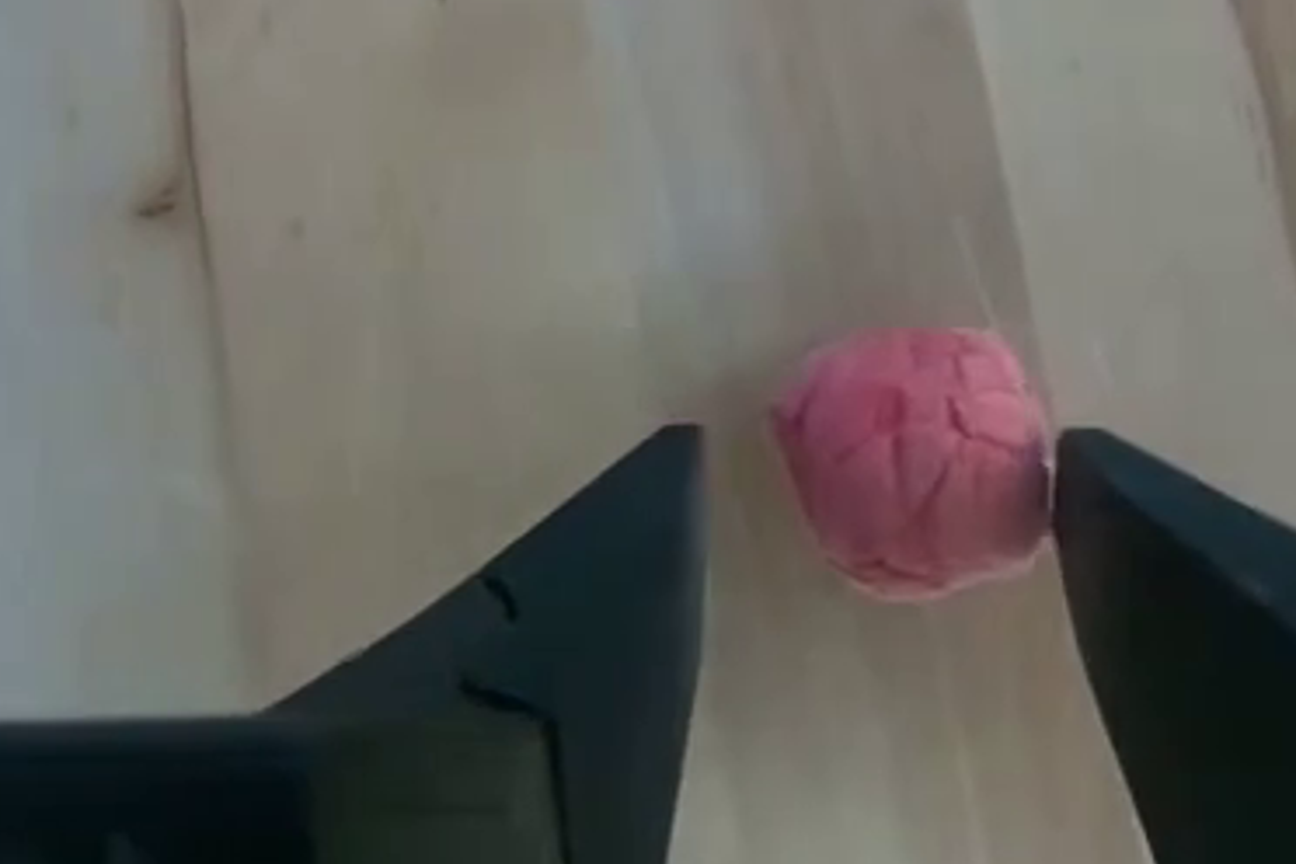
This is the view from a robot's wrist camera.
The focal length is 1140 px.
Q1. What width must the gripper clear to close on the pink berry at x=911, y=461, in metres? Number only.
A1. 0.027

